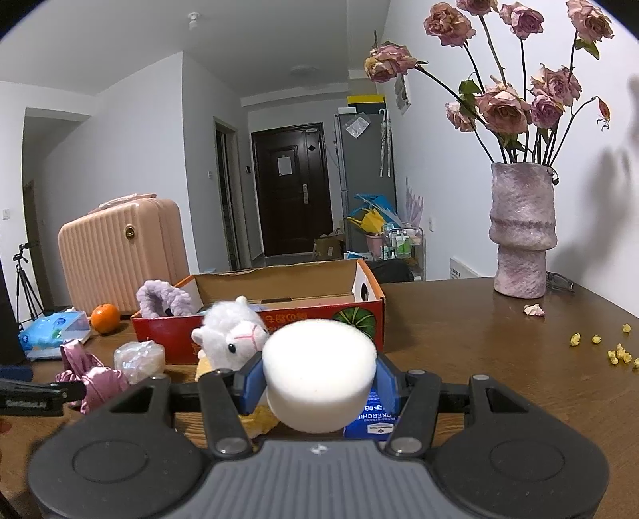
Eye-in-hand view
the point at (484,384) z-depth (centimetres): 8.1
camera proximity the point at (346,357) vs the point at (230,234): point at (346,357)
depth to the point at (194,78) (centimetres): 236.8
